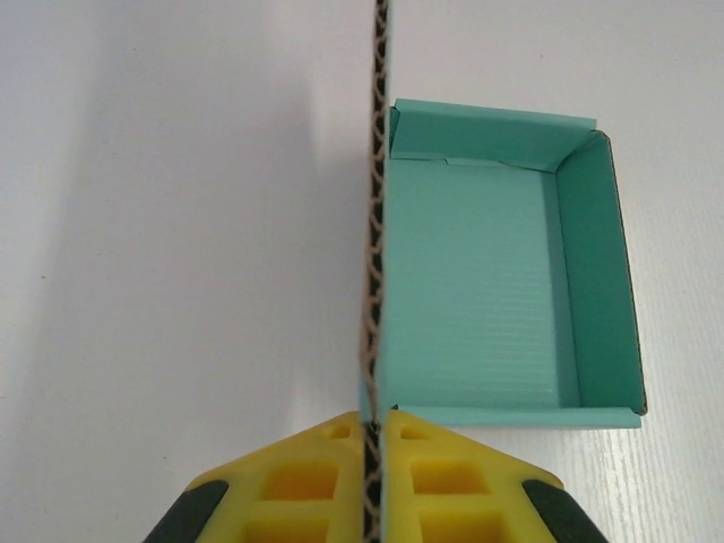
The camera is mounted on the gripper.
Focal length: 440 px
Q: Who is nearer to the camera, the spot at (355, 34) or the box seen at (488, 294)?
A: the box seen at (488, 294)
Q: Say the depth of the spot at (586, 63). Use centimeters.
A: 27.6 centimeters
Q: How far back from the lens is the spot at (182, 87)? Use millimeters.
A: 265 millimeters
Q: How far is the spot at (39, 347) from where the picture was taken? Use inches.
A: 8.5 inches
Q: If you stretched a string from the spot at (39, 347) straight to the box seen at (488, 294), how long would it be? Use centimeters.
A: 22.6 centimeters
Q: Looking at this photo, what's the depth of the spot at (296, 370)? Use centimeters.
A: 21.6 centimeters
